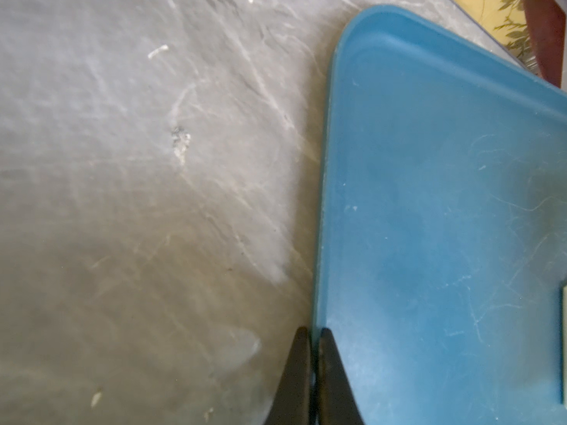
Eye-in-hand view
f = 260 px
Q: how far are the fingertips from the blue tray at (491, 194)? The distance separating the blue tray at (491, 194) from the fingertips is 4.8 inches.
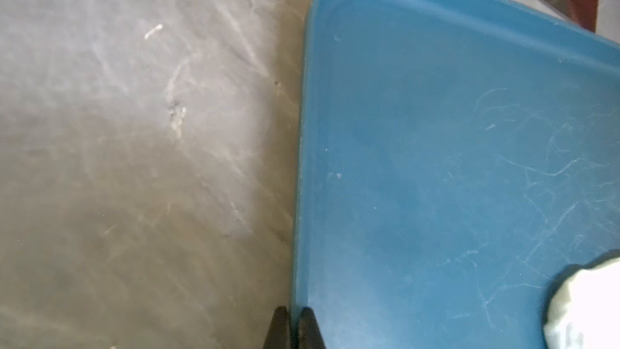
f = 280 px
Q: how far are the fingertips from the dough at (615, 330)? The distance separating the dough at (615, 330) from the fingertips is 7.3 inches.
